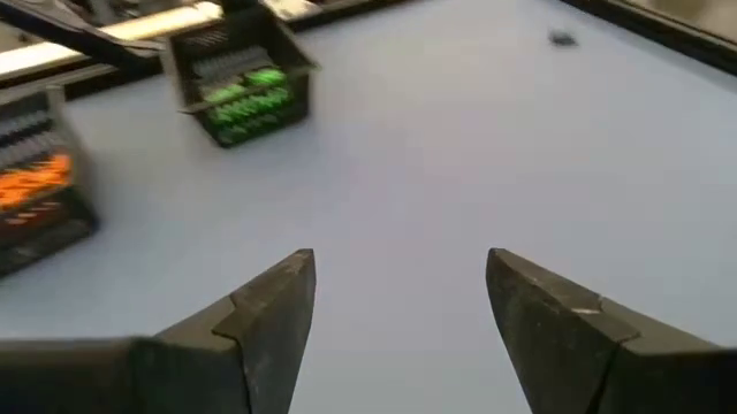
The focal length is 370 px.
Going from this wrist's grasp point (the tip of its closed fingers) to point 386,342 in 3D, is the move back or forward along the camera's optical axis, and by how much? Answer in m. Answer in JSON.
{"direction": "forward", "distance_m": 0.094}

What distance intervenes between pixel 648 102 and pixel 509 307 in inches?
12.35

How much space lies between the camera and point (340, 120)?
13.18 inches

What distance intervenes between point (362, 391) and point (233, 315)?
0.14m

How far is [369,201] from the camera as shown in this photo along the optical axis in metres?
0.27

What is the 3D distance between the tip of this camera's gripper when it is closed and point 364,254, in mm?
132

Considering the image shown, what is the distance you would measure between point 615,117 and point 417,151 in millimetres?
164

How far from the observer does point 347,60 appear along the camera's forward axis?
1.320 ft

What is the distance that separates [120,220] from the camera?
0.28m

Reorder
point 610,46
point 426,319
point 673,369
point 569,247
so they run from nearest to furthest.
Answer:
point 673,369
point 426,319
point 569,247
point 610,46

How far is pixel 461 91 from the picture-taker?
34.5 cm

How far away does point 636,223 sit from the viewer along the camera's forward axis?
0.23m

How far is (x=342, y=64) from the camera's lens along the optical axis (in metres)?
0.40

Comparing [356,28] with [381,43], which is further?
[356,28]

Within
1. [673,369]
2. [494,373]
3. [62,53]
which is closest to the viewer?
[673,369]

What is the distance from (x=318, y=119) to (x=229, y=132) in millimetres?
78

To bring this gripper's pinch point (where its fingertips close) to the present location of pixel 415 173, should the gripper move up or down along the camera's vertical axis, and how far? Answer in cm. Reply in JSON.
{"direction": "up", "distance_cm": 4.2}

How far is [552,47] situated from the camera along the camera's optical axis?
1.237 feet

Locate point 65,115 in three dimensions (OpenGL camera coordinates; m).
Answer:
(-0.238, 0.070, -0.292)

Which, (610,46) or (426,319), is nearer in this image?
(426,319)

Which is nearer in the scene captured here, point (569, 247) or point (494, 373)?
point (494, 373)

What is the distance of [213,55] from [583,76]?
36.8 cm

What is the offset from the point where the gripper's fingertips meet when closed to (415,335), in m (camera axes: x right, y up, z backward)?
(0.016, -0.053, -0.094)

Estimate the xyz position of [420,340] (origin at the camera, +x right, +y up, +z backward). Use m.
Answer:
(0.029, -0.074, -0.201)

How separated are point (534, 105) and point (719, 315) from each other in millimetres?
196

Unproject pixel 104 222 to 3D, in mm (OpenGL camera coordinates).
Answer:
(-200, -14, -282)

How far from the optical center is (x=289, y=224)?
0.26m
